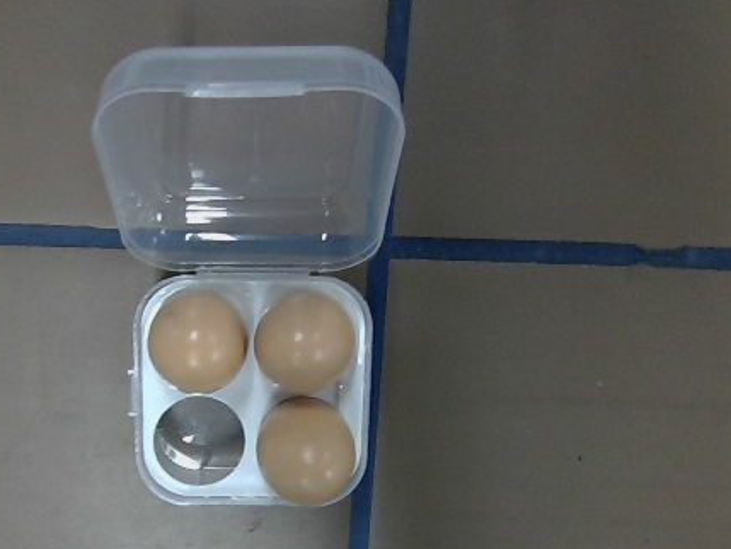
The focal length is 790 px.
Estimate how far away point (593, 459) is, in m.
0.375
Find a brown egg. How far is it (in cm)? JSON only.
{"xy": [305, 442], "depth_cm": 31.7}
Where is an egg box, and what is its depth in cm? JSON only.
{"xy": [247, 157], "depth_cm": 35.2}
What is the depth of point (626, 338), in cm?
36.4
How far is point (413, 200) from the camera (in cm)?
35.4
